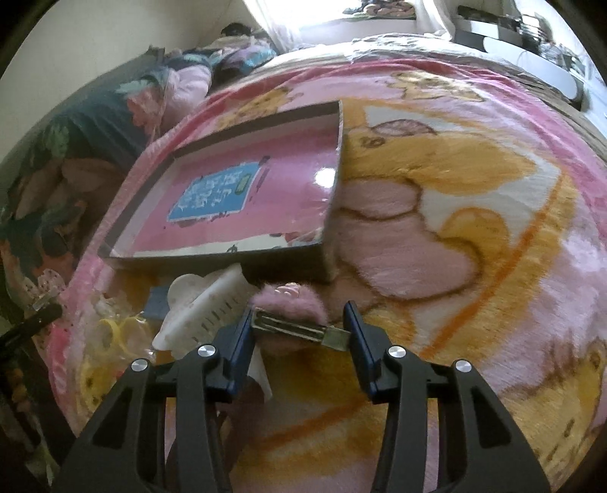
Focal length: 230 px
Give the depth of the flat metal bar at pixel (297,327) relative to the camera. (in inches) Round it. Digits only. 4
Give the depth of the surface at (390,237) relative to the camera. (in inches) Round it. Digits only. 6
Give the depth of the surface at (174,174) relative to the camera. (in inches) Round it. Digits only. 14
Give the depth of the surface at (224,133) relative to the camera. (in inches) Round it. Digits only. 12
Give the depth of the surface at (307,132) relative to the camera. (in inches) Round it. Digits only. 11
